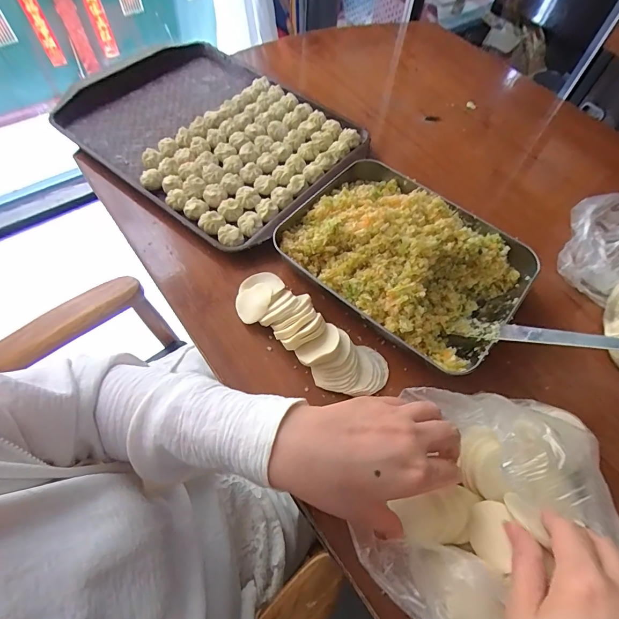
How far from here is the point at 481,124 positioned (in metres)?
0.616

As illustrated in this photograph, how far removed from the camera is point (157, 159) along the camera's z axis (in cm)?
50.5

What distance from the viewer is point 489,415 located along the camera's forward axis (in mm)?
277

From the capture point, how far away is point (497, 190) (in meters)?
0.541

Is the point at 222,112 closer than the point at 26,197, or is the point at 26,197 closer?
the point at 222,112

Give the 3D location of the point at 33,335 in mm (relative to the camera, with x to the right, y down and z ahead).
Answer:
(-431, 41, 575)

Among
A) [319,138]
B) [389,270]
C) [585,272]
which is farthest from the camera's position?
[319,138]

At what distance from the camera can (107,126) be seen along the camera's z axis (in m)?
0.551

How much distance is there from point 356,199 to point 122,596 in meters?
0.403

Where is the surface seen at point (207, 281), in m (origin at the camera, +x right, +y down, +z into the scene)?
(-0.119, -0.032, 0.432)

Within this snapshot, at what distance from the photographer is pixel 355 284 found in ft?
1.250

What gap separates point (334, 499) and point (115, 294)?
0.518 m

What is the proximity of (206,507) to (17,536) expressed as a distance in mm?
259

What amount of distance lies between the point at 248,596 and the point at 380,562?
0.885 ft

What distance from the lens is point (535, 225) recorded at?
0.541 meters

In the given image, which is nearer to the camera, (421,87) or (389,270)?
(389,270)

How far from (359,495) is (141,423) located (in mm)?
171

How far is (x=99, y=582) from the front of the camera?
22.7 centimetres

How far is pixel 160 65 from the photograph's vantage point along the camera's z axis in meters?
0.622

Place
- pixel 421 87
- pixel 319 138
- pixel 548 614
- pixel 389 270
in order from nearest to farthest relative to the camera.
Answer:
1. pixel 548 614
2. pixel 389 270
3. pixel 319 138
4. pixel 421 87

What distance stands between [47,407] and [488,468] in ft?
1.167

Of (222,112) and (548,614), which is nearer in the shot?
(548,614)

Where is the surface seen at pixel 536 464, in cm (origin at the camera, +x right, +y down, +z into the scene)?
(15.7, 10.7, 25.5)
